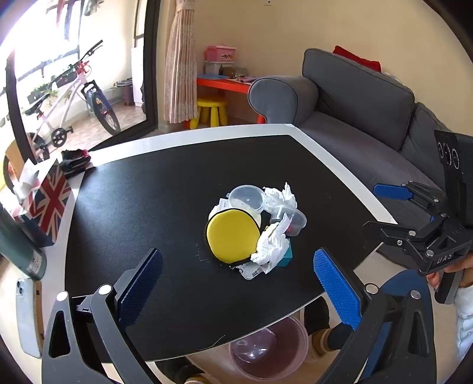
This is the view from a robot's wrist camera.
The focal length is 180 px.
Let me know the depth of the yellow round pouch. Roughly is fine.
23 cm
What's the grasp width for the yellow round pouch? Roughly is fine.
7 cm
distance the yellow round pouch @ (232, 232) and the white tissue @ (273, 244)
Roughly is fine.
5 cm
